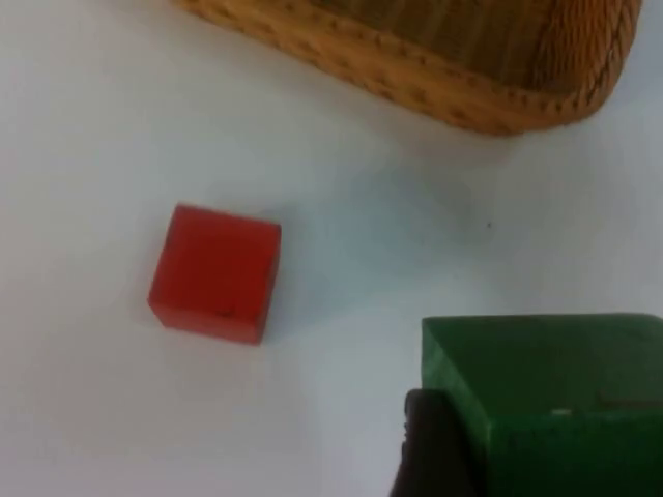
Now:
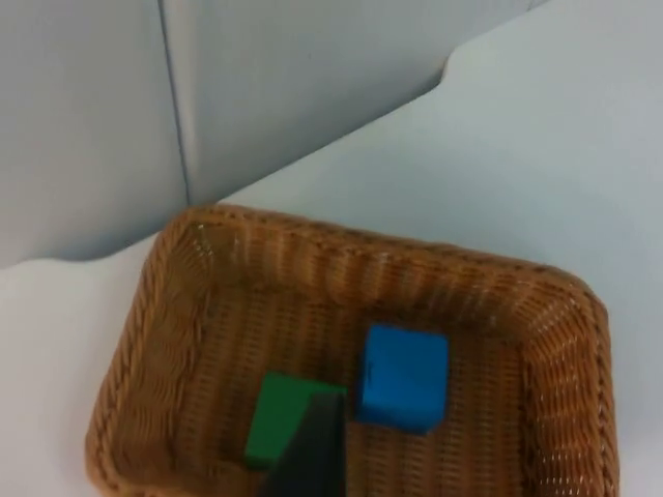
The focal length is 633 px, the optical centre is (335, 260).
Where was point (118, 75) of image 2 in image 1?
out of view
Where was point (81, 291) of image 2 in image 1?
out of view
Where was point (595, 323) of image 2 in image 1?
out of view
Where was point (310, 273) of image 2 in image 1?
out of view
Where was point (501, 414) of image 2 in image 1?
[525, 22]
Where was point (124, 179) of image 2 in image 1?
out of view
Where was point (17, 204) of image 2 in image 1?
out of view
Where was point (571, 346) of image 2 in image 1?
out of view
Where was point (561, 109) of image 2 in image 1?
out of view
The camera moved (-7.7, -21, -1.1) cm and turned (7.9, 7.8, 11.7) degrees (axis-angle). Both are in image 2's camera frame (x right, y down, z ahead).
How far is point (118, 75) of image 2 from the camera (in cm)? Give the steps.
Same point in image 1: out of view, so can't triangulate
Estimated depth ≈ 37.6 cm
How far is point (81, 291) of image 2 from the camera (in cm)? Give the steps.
Same point in image 1: out of view, so can't triangulate
Estimated depth ≈ 44.7 cm
